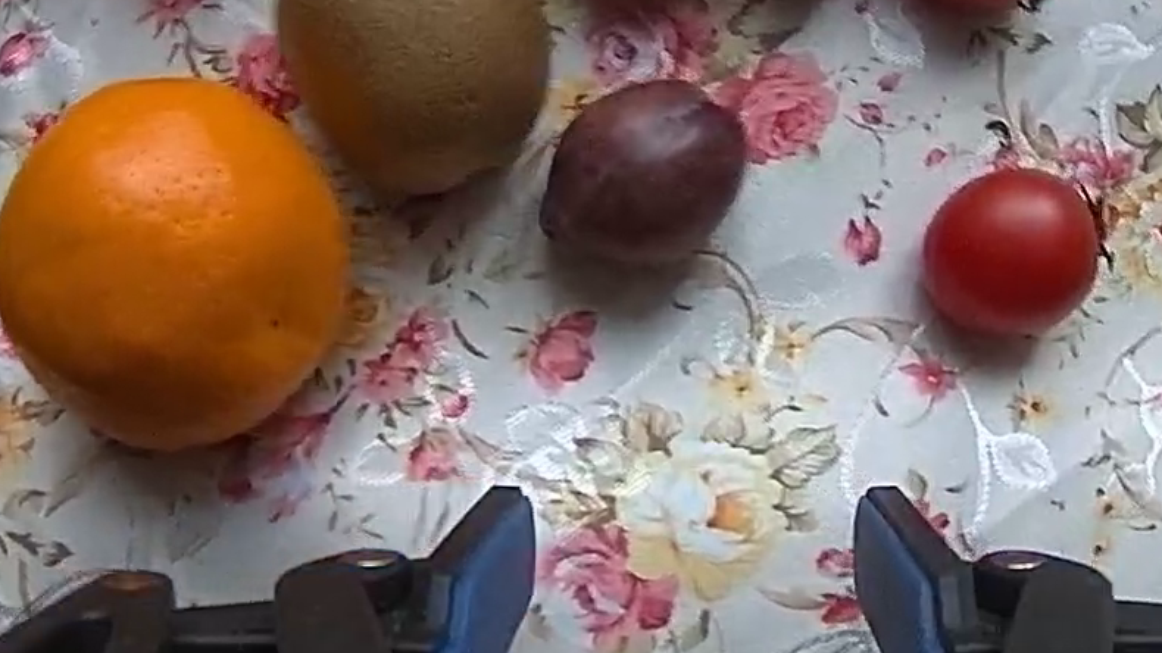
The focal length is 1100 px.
1. To approach the reddish fruit located at (x=1009, y=243) from the side away from the kiwi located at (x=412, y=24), do I come in from the left or right, in the camera view?
A) right B) left
A) right
2. Working rightmost-first in the camera view, which should be grasped before the other, the reddish fruit located at (x=1009, y=243) or the kiwi?
A) the reddish fruit B) the kiwi
A) the reddish fruit
